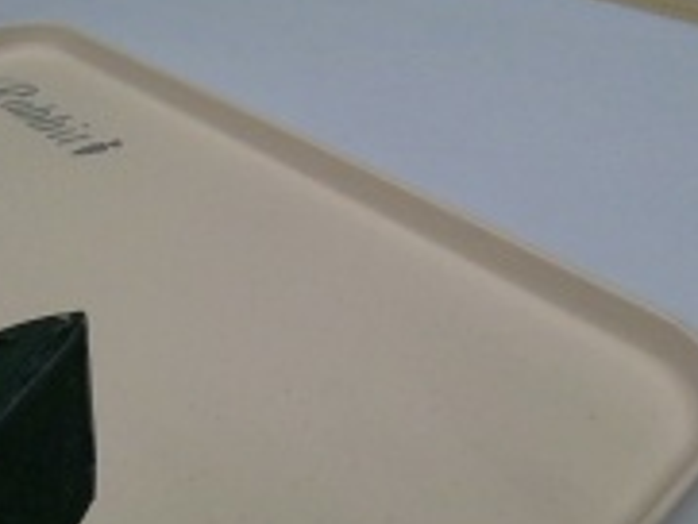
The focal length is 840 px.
> what's the real distance the spot at pixel 561,179 to the spot at pixel 688,283
Use cm.
about 6.8 cm
> how far the spot at pixel 534,159 from the spot at pixel 611,183
Use cm.
about 3.1 cm
> Determine whether the spot at pixel 314,163 or the spot at pixel 534,510 is closer to the camera.
the spot at pixel 534,510
> How far are the spot at pixel 534,510 and the spot at pixel 314,163 from each other in cm?
about 16.1 cm
> If I'm looking through this camera, how far away is the spot at pixel 561,179 in cm?
about 31.7 cm
> Which lies at a shorter distance from the camera: the spot at pixel 611,183 or the spot at pixel 688,283?
the spot at pixel 688,283
> Let me know the depth of the spot at pixel 534,159. Use cm.
about 32.9 cm
> Let me know the depth of the spot at pixel 248,163. Use cm.
about 32.5 cm
